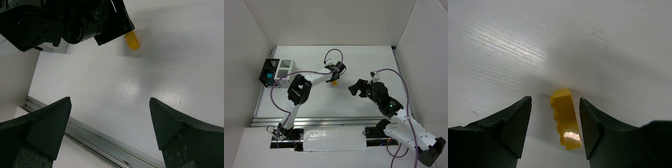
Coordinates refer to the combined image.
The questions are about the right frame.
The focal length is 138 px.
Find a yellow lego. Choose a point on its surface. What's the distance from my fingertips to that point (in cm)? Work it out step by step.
Where the fingertips would meet: pixel (554, 100), depth: about 14.9 cm
Yellow lego: pixel (566, 121), depth: about 14.7 cm
Ahead = object depth - fingertip depth = 14.7 - 14.9 = -0.2 cm
Right of the fingertips: about 1.3 cm
Down from the fingertips: about 2.2 cm
Total distance = sqrt(ahead^2 + right^2 + down^2) = sqrt((-0.2)^2 + 1.3^2 + 2.2^2) = 2.6 cm
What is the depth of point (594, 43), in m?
0.163
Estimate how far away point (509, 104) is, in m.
0.173
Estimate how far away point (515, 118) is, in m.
0.101
